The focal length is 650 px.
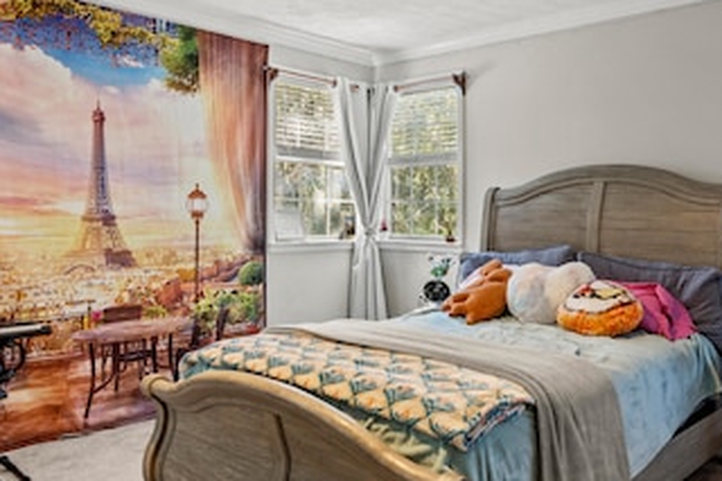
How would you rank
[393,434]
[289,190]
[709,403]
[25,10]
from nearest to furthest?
1. [393,434]
2. [709,403]
3. [25,10]
4. [289,190]

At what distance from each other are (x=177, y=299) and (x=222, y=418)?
2.02 m

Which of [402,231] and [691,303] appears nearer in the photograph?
[691,303]

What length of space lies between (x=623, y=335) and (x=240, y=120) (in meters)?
2.96

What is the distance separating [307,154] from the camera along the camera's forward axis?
506 centimetres

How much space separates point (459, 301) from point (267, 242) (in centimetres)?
178

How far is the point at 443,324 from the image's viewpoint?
3.36 metres

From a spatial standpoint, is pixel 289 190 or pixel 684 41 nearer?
pixel 684 41

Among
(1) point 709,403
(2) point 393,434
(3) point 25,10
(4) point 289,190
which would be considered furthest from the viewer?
(4) point 289,190

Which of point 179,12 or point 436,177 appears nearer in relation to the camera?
point 179,12

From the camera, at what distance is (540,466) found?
190cm

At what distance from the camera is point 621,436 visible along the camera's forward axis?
86.5 inches

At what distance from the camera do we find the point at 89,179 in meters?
4.03

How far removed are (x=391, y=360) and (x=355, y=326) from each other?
560mm

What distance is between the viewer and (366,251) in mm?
5245

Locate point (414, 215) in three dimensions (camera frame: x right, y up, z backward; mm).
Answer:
(456, 205, -5225)

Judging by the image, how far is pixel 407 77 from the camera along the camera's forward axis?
514cm

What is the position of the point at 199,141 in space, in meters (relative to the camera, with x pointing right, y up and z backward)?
(-1.01, 0.66, -4.45)

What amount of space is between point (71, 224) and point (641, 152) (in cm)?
333

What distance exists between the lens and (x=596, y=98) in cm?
388

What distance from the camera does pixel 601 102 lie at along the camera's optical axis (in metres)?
3.86

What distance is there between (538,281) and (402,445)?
168 centimetres

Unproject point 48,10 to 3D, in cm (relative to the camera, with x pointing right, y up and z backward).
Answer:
(-168, 128, -385)
